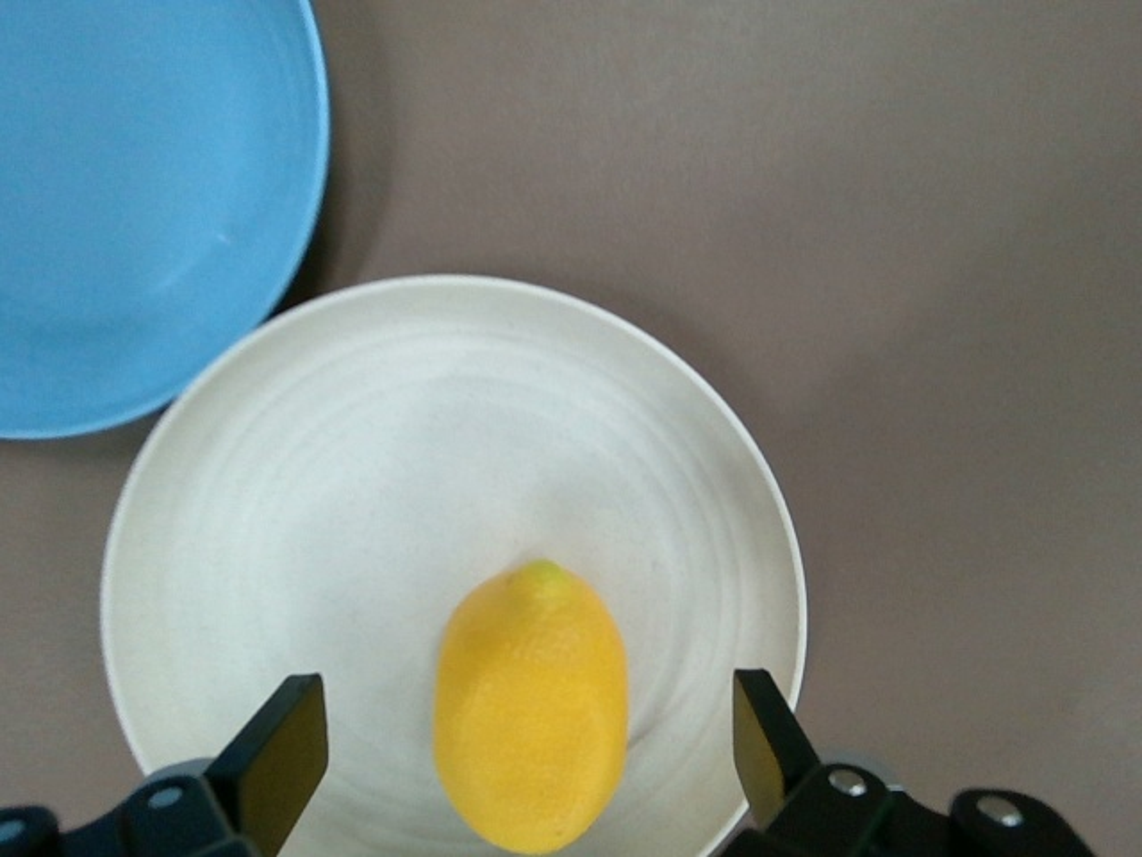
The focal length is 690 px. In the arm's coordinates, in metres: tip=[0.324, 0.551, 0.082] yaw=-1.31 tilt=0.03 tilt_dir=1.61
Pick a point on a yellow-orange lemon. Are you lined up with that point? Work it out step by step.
Yellow-orange lemon: at (530, 707)
Going straight down, the gripper lands at: (540, 624)
Gap right in the image ≈ -0.003 m
Gap up in the image ≈ -0.021 m
Image right, in the arm's axes = (cos(yaw), sin(yaw)) = (cos(-1.31), sin(-1.31)) = (0.258, -0.966)
Image up, in the arm's axes = (-sin(yaw), cos(yaw)) = (0.966, 0.258)
Move = gap right × image right + gap up × image up = -0.003 × (0.258, -0.966) + (-0.021) × (0.966, 0.258) = (-0.021, -0.003) m
Goal = tip + move = (0.324, 0.551) + (-0.021, -0.003) = (0.303, 0.548) m
Distance to move = √((-0.021)² + (-0.003)²) = 0.021 m
Lined up (within 0.02 m)? 0.021 ≥ 0.02, so no
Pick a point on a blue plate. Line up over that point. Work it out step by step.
Blue plate: at (141, 195)
Going straight down, the gripper lands at: (540, 624)
Gap right in the image ≈ -0.133 m
Gap up in the image ≈ 0.131 m
Image right, in the arm's axes = (cos(yaw), sin(yaw)) = (cos(-1.31), sin(-1.31)) = (0.258, -0.966)
Image up, in the arm's axes = (-sin(yaw), cos(yaw)) = (0.966, 0.258)
Move = gap right × image right + gap up × image up = -0.133 × (0.258, -0.966) + 0.131 × (0.966, 0.258) = (0.092, 0.162) m
Goal = tip + move = (0.324, 0.551) + (0.092, 0.162) = (0.416, 0.713) m
Distance to move = √(0.092² + 0.162²) = 0.186 m
Already lined up (within 0.02 m)? 0.186 ≥ 0.02, so no
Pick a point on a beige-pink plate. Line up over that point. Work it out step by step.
Beige-pink plate: at (357, 484)
Going straight down, the gripper lands at: (540, 624)
Gap right in the image ≈ -0.064 m
Gap up in the image ≈ 0.035 m
Image right, in the arm's axes = (cos(yaw), sin(yaw)) = (cos(-1.31), sin(-1.31)) = (0.258, -0.966)
Image up, in the arm's axes = (-sin(yaw), cos(yaw)) = (0.966, 0.258)
Move = gap right × image right + gap up × image up = -0.064 × (0.258, -0.966) + 0.035 × (0.966, 0.258) = (0.017, 0.071) m
Goal = tip + move = (0.324, 0.551) + (0.017, 0.071) = (0.341, 0.622) m
Distance to move = √(0.017² + 0.071²) = 0.073 m
Already lined up (within 0.02 m)? 0.073 ≥ 0.02, so no
